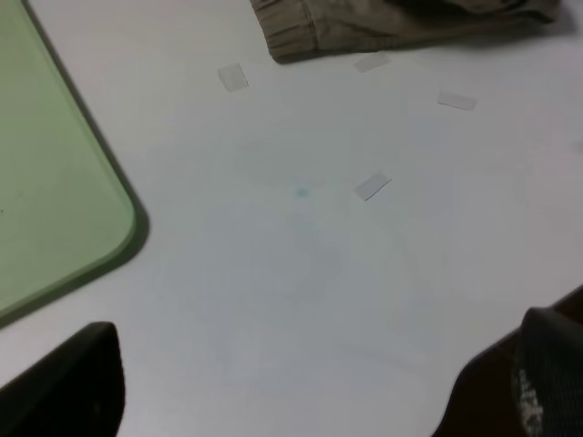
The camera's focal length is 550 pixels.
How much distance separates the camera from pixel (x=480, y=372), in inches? Approximately 13.5 in.
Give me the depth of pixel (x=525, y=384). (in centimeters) I'd estimate 10.2 cm.
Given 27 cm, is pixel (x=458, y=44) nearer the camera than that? Nope.
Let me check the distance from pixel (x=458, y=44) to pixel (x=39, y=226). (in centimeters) It's about 37.2 cm.
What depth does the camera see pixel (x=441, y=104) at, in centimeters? Pixel (x=441, y=104) sits about 45.3 cm away.
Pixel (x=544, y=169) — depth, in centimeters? It's roughly 41.6 cm from the lens.
